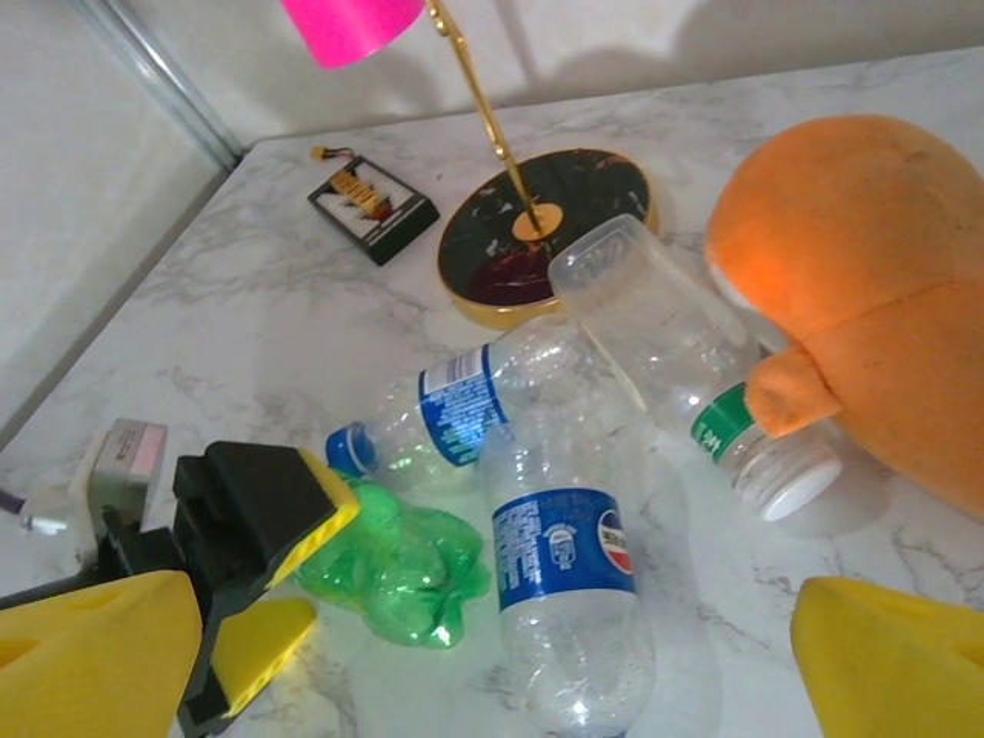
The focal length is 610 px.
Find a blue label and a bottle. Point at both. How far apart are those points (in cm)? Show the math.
Blue label: pixel (558, 537), depth ≈ 23.5 cm
Bottle: pixel (674, 342), depth ≈ 28.0 cm
Offset in the image plane ≈ 9.8 cm
Depth offset = 28.0 - 23.5 = 4.5 cm
Total distance = √(offset in the image plane² + depth offset²) = √(9.8² + 4.5²) = 10.8 cm
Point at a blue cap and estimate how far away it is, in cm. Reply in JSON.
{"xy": [349, 452], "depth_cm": 33.4}
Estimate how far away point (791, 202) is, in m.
0.248
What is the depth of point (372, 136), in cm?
62.7
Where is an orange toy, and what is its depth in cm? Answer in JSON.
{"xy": [846, 229], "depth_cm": 23.3}
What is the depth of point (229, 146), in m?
0.769
